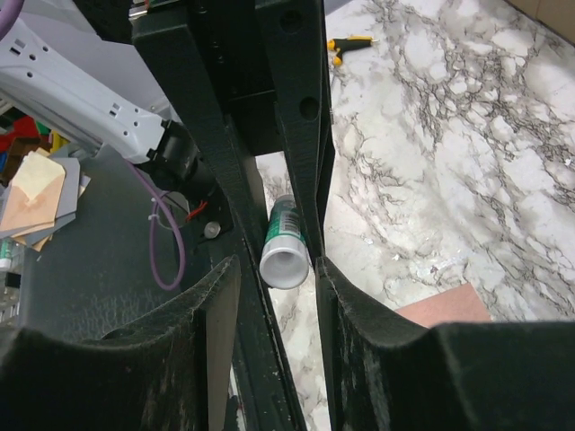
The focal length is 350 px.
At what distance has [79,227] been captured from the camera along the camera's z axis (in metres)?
0.71

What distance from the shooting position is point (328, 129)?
0.605ft

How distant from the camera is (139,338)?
67mm

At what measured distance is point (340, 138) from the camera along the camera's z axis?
542mm

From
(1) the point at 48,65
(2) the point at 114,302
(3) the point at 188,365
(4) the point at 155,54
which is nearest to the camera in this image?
(3) the point at 188,365

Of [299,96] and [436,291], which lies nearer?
[299,96]

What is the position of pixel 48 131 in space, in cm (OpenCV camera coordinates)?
(-145.0, -52.0, 209.1)

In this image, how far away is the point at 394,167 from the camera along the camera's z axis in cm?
48.7

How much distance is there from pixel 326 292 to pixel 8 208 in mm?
935

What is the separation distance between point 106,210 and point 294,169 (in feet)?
2.15

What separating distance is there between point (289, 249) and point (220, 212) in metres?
0.45

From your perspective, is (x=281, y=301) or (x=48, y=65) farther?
(x=281, y=301)

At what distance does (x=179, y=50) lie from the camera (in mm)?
123

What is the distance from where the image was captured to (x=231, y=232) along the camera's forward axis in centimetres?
55.3

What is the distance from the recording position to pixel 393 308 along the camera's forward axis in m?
0.42

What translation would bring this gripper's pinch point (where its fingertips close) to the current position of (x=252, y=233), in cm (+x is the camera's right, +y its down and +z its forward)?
(-1.2, -1.3, 1.2)

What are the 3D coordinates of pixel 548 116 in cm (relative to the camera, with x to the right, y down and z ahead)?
(32.0, -12.6, 43.1)

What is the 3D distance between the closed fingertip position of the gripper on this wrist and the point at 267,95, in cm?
7.8

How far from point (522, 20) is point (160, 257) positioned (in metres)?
0.66

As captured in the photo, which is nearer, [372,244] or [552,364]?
[552,364]

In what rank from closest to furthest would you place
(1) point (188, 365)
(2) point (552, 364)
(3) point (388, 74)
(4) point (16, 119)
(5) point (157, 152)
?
(2) point (552, 364)
(1) point (188, 365)
(5) point (157, 152)
(3) point (388, 74)
(4) point (16, 119)

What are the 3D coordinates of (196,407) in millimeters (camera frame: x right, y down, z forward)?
(-22, 45, 83)

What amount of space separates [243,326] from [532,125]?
0.46 m

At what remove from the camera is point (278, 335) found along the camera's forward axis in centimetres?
46.1

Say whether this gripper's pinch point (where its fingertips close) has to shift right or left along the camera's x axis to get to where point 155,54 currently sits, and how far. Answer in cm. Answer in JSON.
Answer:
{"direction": "left", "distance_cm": 4.1}

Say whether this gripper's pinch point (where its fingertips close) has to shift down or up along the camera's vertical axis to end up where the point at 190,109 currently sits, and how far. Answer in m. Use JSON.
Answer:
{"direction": "up", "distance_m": 0.062}

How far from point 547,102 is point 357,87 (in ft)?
0.85
